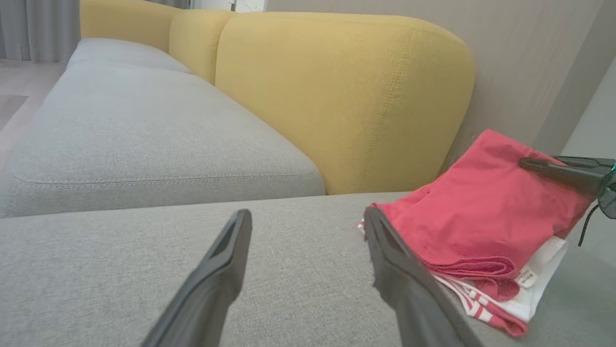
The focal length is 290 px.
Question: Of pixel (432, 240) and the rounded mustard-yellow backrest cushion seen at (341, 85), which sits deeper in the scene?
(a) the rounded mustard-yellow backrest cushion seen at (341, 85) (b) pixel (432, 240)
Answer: a

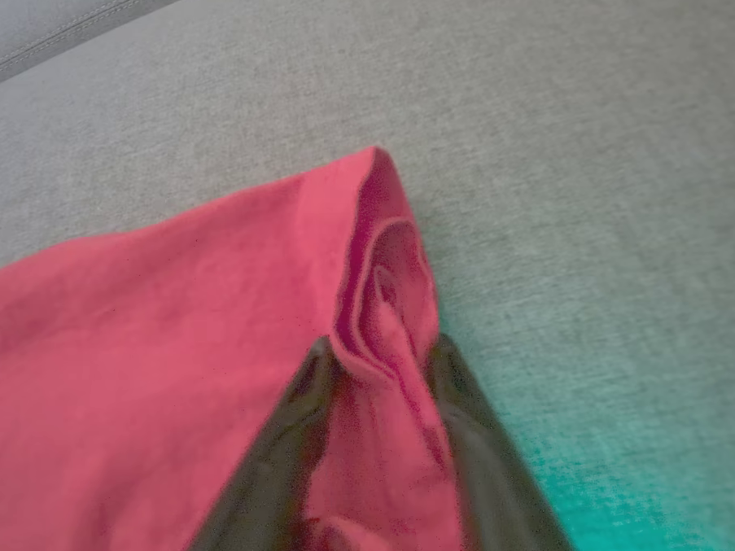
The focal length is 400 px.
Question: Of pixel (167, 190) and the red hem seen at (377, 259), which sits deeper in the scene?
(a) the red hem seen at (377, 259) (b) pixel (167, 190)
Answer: b

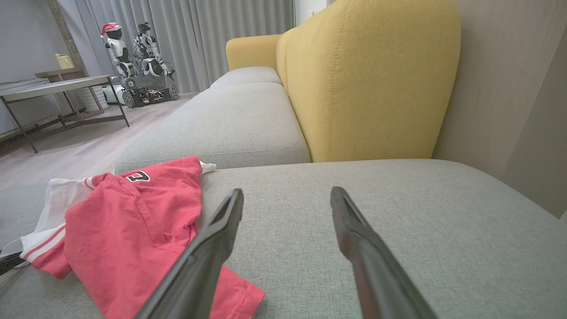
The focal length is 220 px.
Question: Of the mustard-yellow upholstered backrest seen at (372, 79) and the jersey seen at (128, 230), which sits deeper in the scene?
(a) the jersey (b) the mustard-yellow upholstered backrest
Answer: b

